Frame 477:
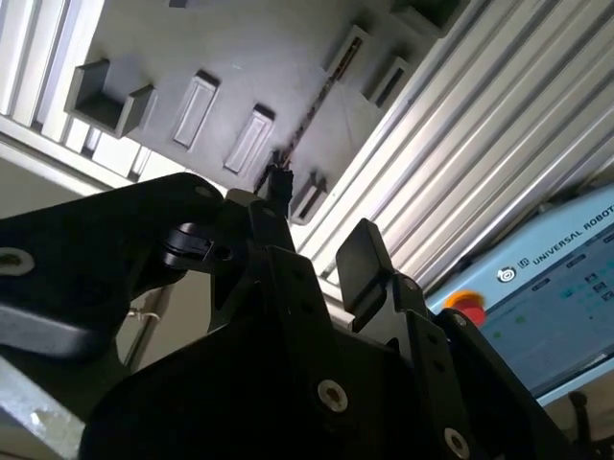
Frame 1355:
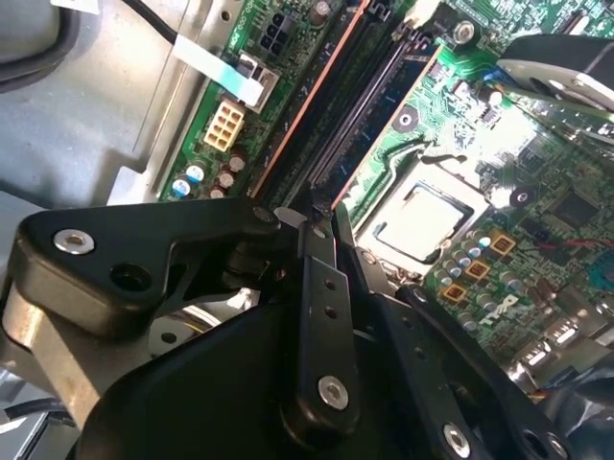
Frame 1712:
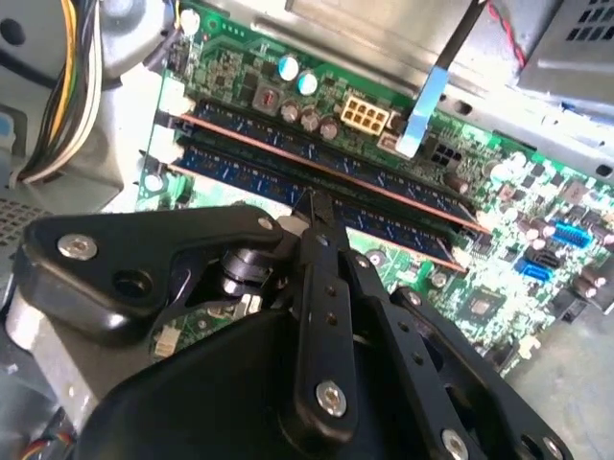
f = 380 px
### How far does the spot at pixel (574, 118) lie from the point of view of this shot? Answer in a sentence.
The spot at pixel (574, 118) appears at a camera distance of 18.6 centimetres.

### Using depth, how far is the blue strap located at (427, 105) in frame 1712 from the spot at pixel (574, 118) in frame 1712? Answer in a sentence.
From the blue strap located at (427, 105) in frame 1712 to the spot at pixel (574, 118) in frame 1712 it is 9.2 centimetres.

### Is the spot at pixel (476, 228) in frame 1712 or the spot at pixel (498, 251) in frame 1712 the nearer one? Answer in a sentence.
The spot at pixel (476, 228) in frame 1712 and the spot at pixel (498, 251) in frame 1712 differ in depth, and the closer of them is the spot at pixel (476, 228) in frame 1712.

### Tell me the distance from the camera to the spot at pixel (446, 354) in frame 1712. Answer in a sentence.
The image puts the spot at pixel (446, 354) in frame 1712 at a depth of 10.0 centimetres.

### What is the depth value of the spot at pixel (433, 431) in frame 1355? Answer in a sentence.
The spot at pixel (433, 431) in frame 1355 lies at roughly 6.2 centimetres from the camera.

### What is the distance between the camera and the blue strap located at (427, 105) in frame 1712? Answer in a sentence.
The camera sees the blue strap located at (427, 105) in frame 1712 at a depth of 15.1 centimetres.

